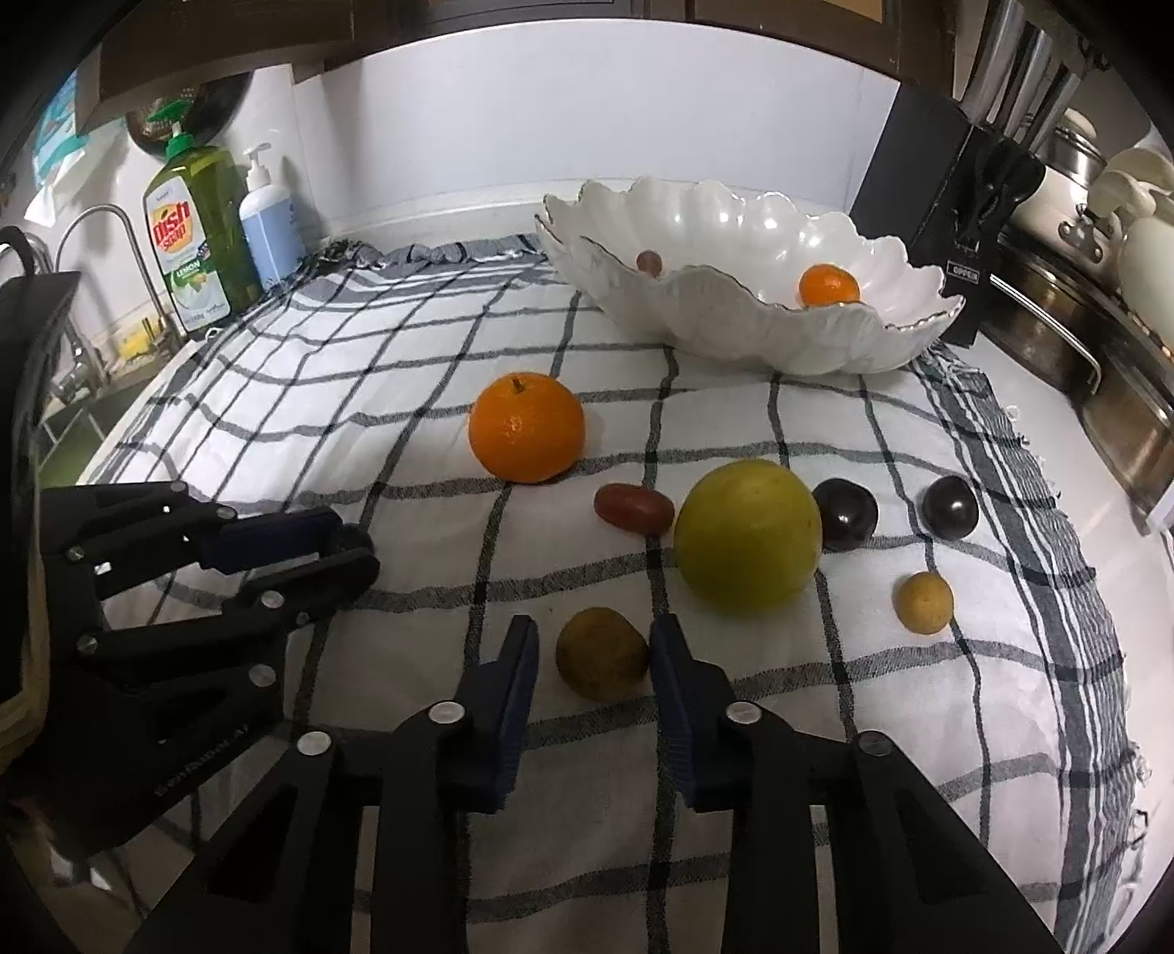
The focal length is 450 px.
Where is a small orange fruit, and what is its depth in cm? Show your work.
Position in the image: (527, 432)
Endpoints: (468, 427), (584, 427)
Size in pixels = 584 − 468 = 116 px
True size ≈ 4.5 cm
Distance from the camera = focal length × true size / size in pixels = 450 × 4.5 / 116 = 17.5 cm
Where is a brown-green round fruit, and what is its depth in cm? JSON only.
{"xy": [601, 654], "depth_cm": 11.5}
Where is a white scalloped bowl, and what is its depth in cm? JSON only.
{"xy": [723, 299], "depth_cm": 16.7}
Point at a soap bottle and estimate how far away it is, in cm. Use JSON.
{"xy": [266, 210], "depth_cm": 28.9}
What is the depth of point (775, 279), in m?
0.312
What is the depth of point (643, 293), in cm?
18.9
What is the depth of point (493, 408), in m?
0.164
